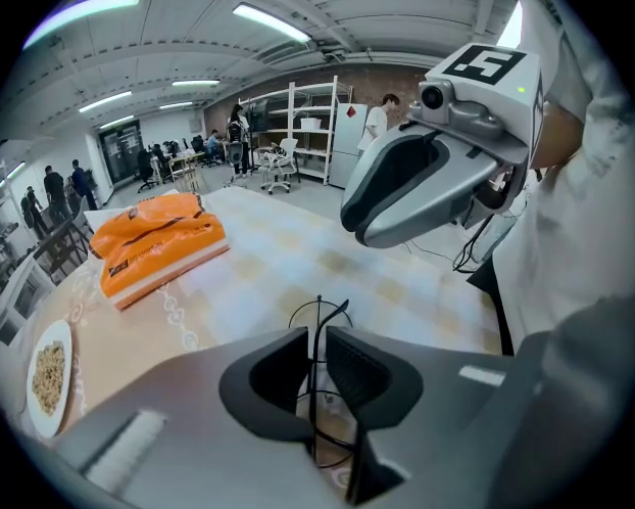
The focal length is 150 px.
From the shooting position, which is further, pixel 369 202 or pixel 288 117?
pixel 288 117

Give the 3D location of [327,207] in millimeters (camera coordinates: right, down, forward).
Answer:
(145, -695, 2225)

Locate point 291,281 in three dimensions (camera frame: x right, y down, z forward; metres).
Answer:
(-0.028, 0.029, 0.161)

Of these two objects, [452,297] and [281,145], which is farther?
[281,145]

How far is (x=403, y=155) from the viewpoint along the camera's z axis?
0.338 ft

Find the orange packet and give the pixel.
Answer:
[156,244]

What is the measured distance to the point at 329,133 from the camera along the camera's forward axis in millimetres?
2376

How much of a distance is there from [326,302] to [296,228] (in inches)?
5.21

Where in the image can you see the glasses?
(341,308)

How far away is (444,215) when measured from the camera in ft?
0.237

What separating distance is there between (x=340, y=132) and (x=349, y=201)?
3.045m

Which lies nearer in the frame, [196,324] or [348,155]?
[196,324]

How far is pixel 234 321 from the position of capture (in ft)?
0.394

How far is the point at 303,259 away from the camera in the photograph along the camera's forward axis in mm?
187

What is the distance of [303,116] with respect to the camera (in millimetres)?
2587

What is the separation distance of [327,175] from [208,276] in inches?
126.37

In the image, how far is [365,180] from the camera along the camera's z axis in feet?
0.339

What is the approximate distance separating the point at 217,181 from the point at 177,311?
3.759m

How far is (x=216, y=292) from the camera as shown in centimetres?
13.8
